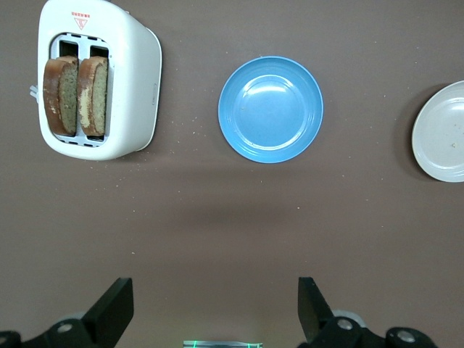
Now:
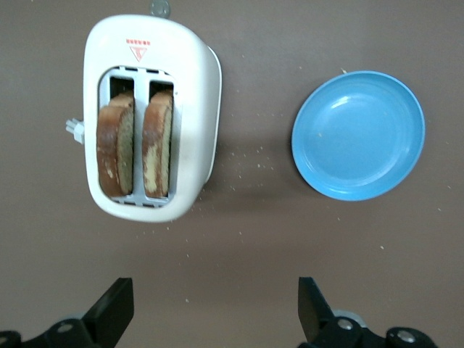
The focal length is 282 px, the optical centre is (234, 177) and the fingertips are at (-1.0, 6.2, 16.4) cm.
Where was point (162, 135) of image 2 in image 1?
[93, 81]
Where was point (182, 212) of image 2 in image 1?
[116, 152]
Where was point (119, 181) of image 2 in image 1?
[61, 118]
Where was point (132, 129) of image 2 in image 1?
[75, 82]
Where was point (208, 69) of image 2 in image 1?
[138, 41]
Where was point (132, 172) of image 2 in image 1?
[75, 117]
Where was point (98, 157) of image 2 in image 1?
[44, 96]
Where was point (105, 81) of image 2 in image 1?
[55, 44]
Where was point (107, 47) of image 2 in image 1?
[57, 17]
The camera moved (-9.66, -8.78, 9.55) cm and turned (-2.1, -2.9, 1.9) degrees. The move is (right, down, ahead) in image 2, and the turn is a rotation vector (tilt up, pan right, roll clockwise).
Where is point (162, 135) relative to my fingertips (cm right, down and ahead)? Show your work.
Match in image 1: (93, 81)
Lens distortion: small
Without the rotation = (93, 81) rotated by (2.1, 2.9, -1.9) degrees = (106, 76)
Disparity in y = 76 - 135 = -59 px
Pixels from centre = 76 - 177 = -101 px
Depth = (focal length * move down - pixels from centre * move ahead) / disparity = (282 * (-8.78) - (-101) * 9.55) / (-59) = (-2475.96 - (-964.55)) / (-59) = -1511.41 / (-59) = 25.6 cm
Right of the camera = (x - centre x) * depth / focal length = (162 - 234) * 25.6 / 282 = -6.5 cm
Down from the camera = (y - centre y) * depth / focal length = (135 - 177) * 25.6 / 282 = -3.8 cm
From the fingertips = (right, down, depth) - fingertips = (-6.5, -3.8, 25.6) - (-1.0, 6.2, 16.4) = (-5.5, -10.0, 9.2) cm
Would closing now pinch that exact spot? no
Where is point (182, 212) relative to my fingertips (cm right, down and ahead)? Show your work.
Match in image 1: (116, 152)
Lens distortion: small
Without the rotation = (116, 152) rotated by (2.1, 2.9, -1.9) degrees = (131, 146)
Disparity in y = 146 - 212 = -66 px
Pixels from centre = 146 - 177 = -31 px
Depth = (focal length * move down - pixels from centre * move ahead) / disparity = (282 * (-8.78) - (-31) * 9.55) / (-66) = (-2475.96 - (-296.05)) / (-66) = -2179.91 / (-66) = 33.0 cm
Right of the camera ≈ -6.2 cm
Down from the camera ≈ 4.2 cm
From the fingertips = (right, down, depth) - fingertips = (-6.2, 4.2, 33.0) - (-1.0, 6.2, 16.4) = (-5.2, -2.0, 16.6) cm
Would closing now pinch that exact spot? no
